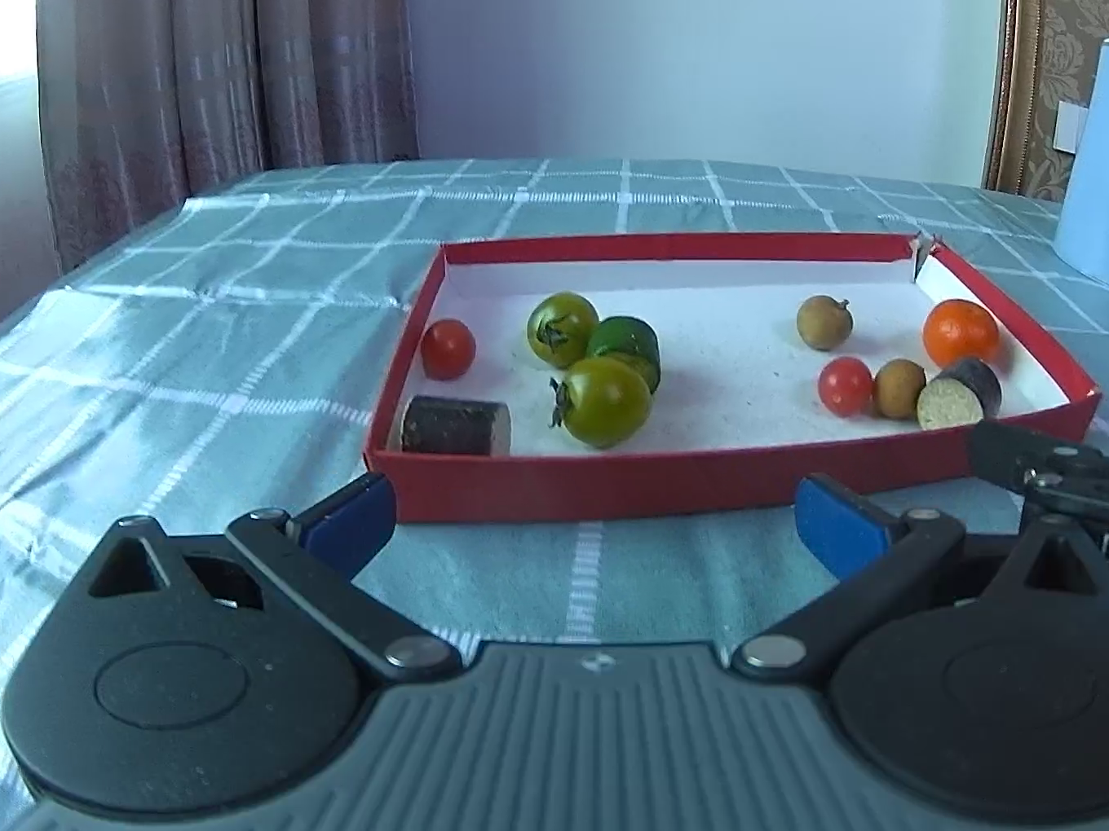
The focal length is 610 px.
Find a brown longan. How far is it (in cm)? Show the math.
Pixel: (824, 324)
Endpoints: (824, 295), (824, 351)
Apparent span = 351 - 295 = 56 px
Real span ≈ 2.9 cm
Distance from the camera = focal length · real span / apparent span = 610 · 2.9 / 56 = 31.6 cm
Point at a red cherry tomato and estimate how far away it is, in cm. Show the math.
Pixel: (447, 350)
Endpoints: (447, 318), (447, 380)
Apparent span = 380 - 318 = 62 px
Real span ≈ 2.9 cm
Distance from the camera = focal length · real span / apparent span = 610 · 2.9 / 62 = 28.5 cm
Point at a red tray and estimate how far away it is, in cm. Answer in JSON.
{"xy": [695, 499], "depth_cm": 20.4}
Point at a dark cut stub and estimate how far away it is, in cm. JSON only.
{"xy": [455, 427], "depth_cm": 21.4}
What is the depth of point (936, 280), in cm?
36.5
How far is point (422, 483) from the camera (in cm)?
18.9
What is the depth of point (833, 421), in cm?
25.9
